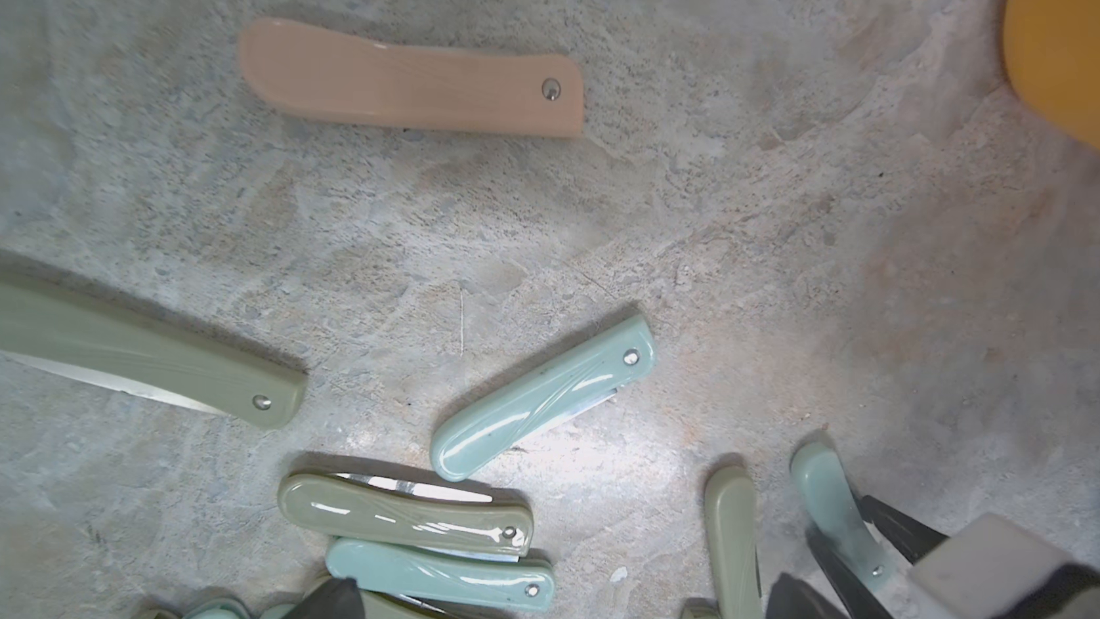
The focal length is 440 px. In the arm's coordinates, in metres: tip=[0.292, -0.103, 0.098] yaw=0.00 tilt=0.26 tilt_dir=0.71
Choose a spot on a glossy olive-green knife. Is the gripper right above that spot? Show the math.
Glossy olive-green knife: pixel (79, 337)
Spot straight below the gripper: (528, 420)
Gap right in the picture ~ -0.136 m
Gap up in the picture ~ 0.039 m
Picture right, in the arm's axes = (cos(yaw), sin(yaw)) = (cos(0.00), sin(0.00)) = (1.000, 0.000)
Picture up, in the arm's axes = (-sin(yaw), cos(yaw)) = (0.000, 1.000)
Move = gap right * picture right + gap up * picture up = -0.136 * (1.000, 0.000) + 0.039 * (0.000, 1.000) = (-0.136, 0.039) m
Target = tip + move = (0.292, -0.103) + (-0.136, 0.039) = (0.156, -0.064) m
Length of the move = sqrt((-0.136)**2 + 0.039**2) = 0.141 m
Lined up (within 0.02 m)? 0.141 >= 0.02, so no
